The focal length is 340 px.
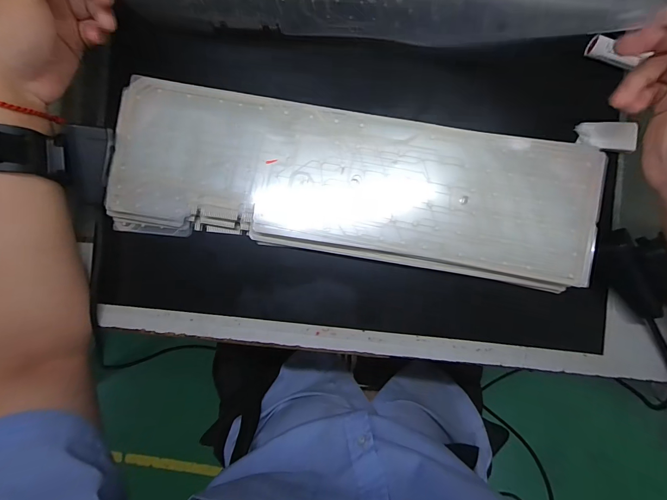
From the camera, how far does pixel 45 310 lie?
290 millimetres

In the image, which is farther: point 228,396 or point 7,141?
point 228,396

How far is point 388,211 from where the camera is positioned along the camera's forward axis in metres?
0.291

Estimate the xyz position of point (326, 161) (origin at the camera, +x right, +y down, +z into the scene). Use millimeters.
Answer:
(-6, -77, 296)

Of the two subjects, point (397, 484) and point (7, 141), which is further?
point (397, 484)

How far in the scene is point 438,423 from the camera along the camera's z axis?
45.2 centimetres

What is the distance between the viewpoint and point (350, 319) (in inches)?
12.27

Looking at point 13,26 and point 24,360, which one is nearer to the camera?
point 13,26

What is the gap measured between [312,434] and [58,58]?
1.425 feet

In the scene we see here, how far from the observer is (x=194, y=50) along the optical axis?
34.1 centimetres

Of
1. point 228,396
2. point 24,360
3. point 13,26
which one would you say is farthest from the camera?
point 228,396

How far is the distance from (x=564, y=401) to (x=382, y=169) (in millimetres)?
1282

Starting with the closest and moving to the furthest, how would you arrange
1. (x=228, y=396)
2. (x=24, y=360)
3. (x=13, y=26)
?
(x=13, y=26), (x=24, y=360), (x=228, y=396)

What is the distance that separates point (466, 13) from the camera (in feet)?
0.772

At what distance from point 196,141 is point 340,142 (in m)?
0.131

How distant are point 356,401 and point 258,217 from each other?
0.868 ft

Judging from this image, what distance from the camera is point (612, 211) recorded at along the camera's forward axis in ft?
0.993

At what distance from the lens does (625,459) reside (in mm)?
1022

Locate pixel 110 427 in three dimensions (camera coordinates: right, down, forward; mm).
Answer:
(-326, 260, 498)

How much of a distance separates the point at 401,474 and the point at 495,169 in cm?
28.0

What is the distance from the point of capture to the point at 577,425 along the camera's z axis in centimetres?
112.8

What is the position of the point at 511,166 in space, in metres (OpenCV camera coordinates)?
(0.151, -0.071, 0.290)

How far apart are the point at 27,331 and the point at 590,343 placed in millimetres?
480
